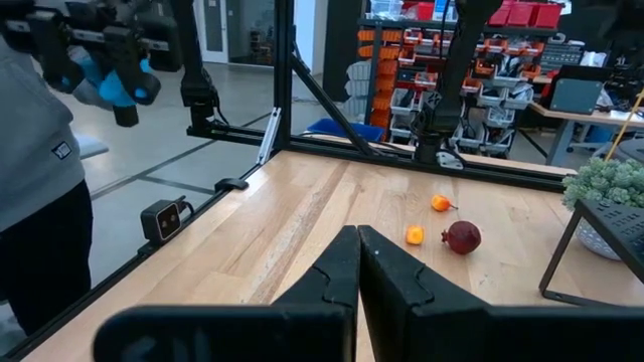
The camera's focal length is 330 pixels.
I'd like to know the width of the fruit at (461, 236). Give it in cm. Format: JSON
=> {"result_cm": 4.6}
